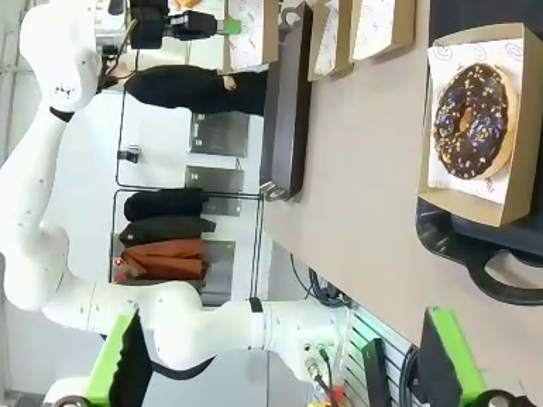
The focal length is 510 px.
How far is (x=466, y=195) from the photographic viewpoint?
15.44 inches

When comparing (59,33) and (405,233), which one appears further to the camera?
(59,33)

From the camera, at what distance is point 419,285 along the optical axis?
1.685 ft

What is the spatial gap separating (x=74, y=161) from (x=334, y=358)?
12.246 feet

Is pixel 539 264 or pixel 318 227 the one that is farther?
pixel 318 227

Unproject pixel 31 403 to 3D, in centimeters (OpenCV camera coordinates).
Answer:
(-215.8, 183.0, 405.2)

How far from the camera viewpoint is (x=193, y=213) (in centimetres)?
429.2

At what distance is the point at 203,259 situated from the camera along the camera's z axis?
4.221 m

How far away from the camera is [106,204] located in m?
4.278

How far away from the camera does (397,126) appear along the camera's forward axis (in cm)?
58.6

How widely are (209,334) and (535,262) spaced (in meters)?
0.794

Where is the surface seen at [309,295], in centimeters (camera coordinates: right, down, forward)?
(8.7, 20.9, 115.5)

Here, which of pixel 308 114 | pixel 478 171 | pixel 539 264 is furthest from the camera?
pixel 308 114

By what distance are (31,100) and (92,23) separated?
3.898 metres

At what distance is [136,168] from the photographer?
4313 mm

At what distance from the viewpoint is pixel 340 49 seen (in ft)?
2.382

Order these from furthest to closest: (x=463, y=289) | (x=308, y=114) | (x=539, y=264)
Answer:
(x=308, y=114)
(x=463, y=289)
(x=539, y=264)

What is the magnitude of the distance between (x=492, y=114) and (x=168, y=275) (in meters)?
3.974

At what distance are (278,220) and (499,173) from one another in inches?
30.50

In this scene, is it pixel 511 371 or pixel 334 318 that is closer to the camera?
pixel 511 371

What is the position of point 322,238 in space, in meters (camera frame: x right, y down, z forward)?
(0.082, 0.057, 0.827)

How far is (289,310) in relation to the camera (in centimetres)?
109.0

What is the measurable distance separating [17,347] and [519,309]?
4504mm
